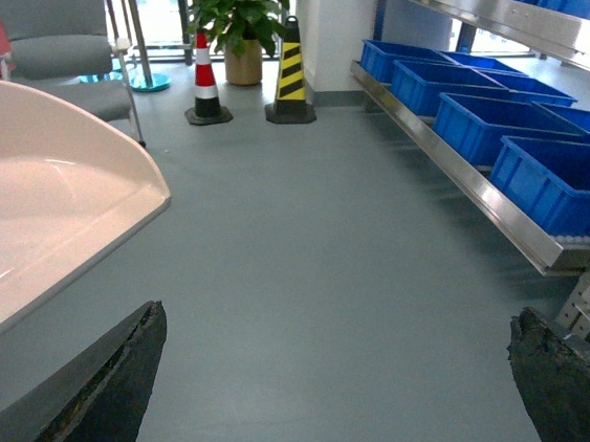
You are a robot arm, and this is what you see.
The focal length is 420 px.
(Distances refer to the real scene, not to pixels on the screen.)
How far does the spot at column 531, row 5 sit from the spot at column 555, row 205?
Measured point to point, the spot at column 555, row 205 and the spot at column 531, row 5 are 0.60 meters apart.

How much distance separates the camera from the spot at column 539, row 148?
Seen from the camera, the spot at column 539, row 148 lies at a depth of 1.52 meters.

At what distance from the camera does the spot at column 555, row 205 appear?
The spot at column 555, row 205 is at a depth of 1.25 meters.

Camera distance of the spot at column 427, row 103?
Looking through the camera, the spot at column 427, row 103 is about 1.99 meters away.

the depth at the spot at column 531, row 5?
The spot at column 531, row 5 is at a depth of 1.22 meters.

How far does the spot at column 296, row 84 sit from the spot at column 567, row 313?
The real-world distance between the spot at column 567, row 313 and the spot at column 296, row 84 is approximately 2.04 meters.

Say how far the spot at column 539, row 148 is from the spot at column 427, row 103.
Going straight from the spot at column 539, row 148 to the spot at column 427, row 103 covers 0.61 meters.

